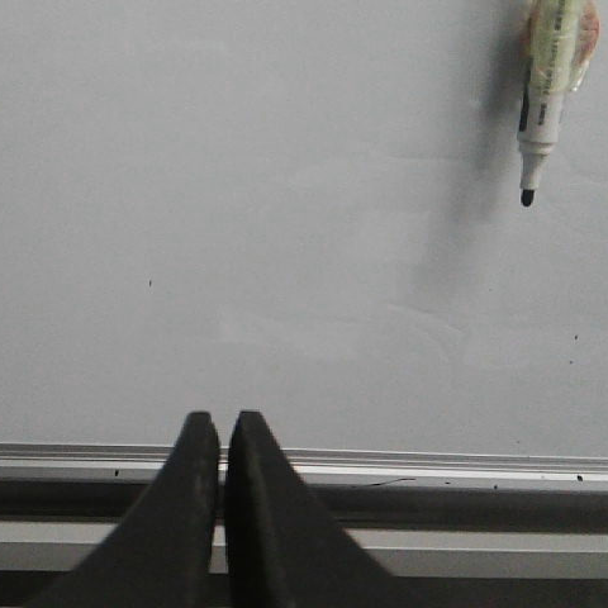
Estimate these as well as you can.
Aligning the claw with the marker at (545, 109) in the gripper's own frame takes 12.5 centimetres right and 4.8 centimetres up.
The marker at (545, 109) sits 20.1 centimetres from the gripper's fingertips.
